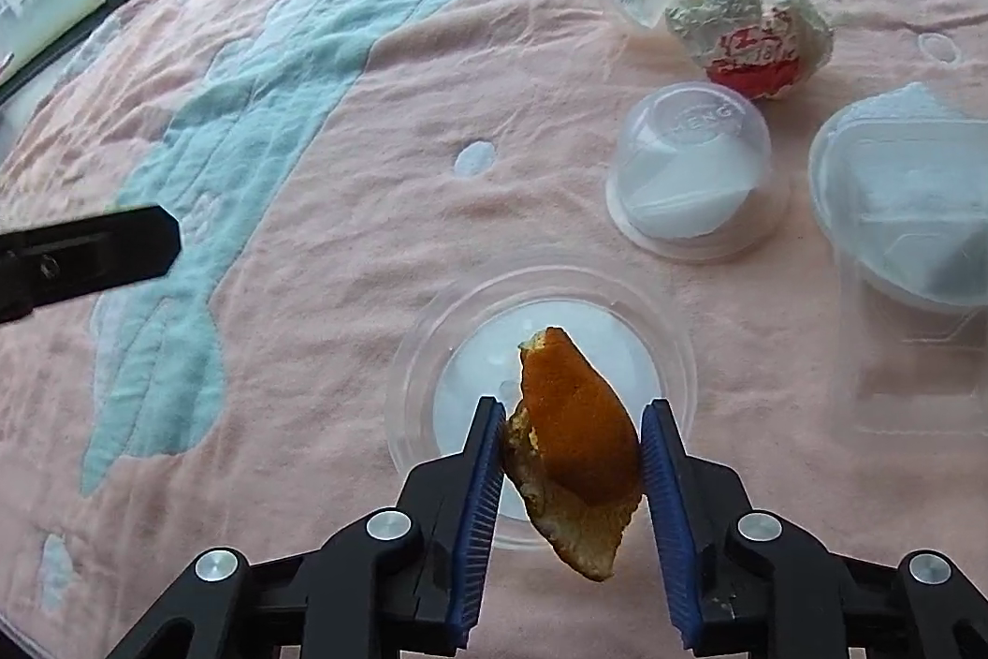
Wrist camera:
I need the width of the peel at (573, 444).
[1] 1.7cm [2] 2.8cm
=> 2
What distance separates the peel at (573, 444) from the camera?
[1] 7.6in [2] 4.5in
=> 2
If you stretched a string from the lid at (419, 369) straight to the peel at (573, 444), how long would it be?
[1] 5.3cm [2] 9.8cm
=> 2
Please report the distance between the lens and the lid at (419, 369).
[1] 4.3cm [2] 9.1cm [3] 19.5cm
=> 3
